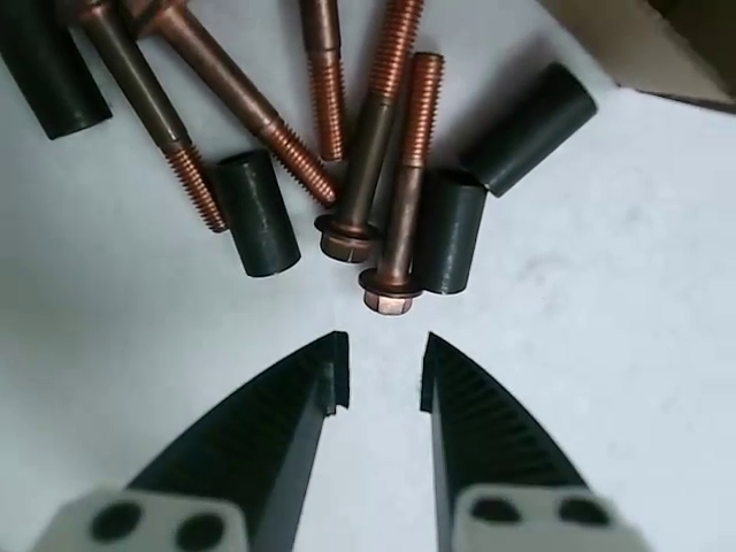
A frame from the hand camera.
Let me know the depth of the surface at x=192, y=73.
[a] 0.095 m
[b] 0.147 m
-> [b]
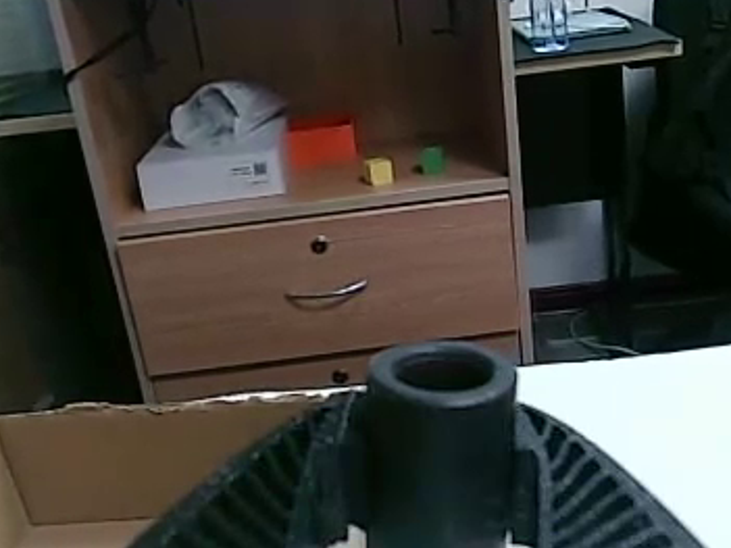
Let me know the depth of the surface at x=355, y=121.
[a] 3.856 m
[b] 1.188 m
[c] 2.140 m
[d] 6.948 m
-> [b]
